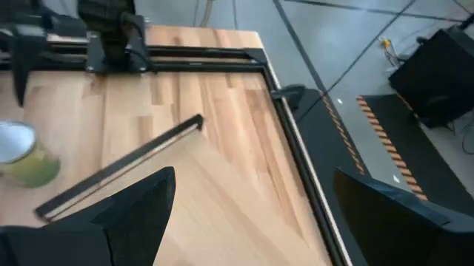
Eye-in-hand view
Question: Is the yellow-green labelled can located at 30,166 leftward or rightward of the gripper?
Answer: left

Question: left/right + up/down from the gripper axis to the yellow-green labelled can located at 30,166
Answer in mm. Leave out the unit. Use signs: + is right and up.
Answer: (-310, -111)

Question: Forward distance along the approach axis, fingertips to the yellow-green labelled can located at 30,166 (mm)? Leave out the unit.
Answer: 213

